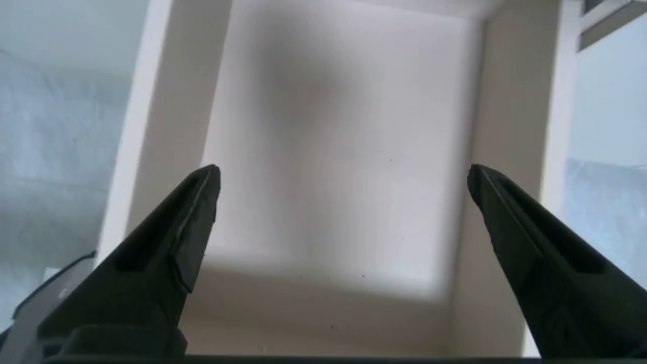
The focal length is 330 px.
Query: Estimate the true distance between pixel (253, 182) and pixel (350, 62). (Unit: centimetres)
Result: About 18.1 cm apart.
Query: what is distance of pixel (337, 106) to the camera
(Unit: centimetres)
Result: 39.1 cm, roughly.
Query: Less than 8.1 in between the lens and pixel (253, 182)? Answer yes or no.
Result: no
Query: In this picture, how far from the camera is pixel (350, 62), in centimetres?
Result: Depth: 38.8 cm.
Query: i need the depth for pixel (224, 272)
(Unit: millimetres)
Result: Estimated at 392 mm.
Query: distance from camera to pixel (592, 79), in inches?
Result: 12.6 in from the camera.
